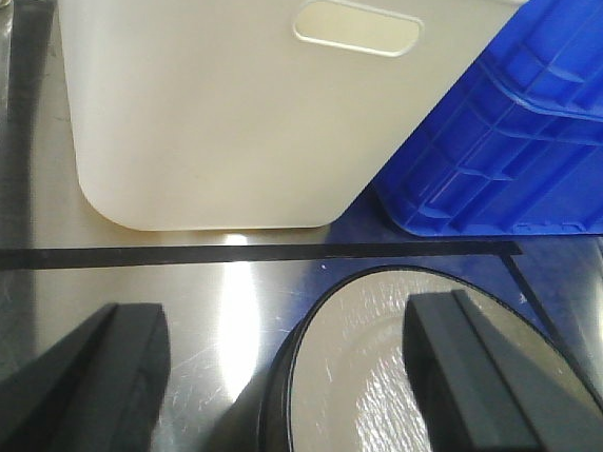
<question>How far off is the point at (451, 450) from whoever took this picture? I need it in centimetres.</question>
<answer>8.7</answer>
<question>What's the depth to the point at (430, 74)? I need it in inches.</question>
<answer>12.5</answer>
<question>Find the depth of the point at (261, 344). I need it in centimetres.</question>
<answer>36.9</answer>
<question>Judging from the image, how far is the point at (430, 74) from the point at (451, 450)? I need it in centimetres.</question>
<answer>26.9</answer>
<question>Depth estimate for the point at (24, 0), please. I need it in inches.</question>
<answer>20.1</answer>
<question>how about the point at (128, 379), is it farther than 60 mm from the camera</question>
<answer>Yes</answer>
